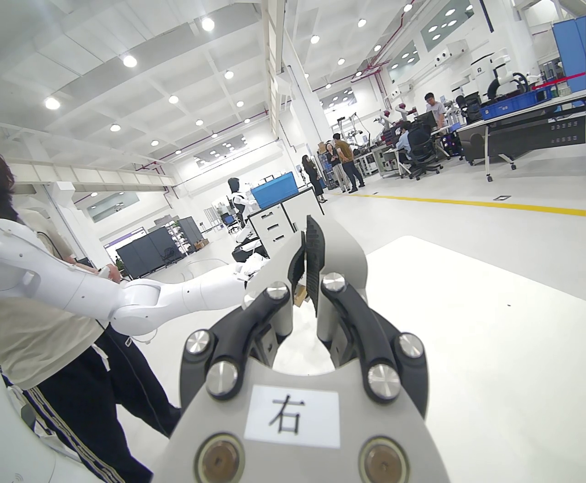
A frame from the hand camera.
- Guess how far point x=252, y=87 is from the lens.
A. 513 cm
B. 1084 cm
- A
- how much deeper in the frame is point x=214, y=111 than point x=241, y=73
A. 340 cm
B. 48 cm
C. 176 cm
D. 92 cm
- D
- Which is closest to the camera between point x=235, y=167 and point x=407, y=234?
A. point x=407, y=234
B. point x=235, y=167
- A
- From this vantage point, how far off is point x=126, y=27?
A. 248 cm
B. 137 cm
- A
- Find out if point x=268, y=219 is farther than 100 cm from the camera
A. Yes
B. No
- A
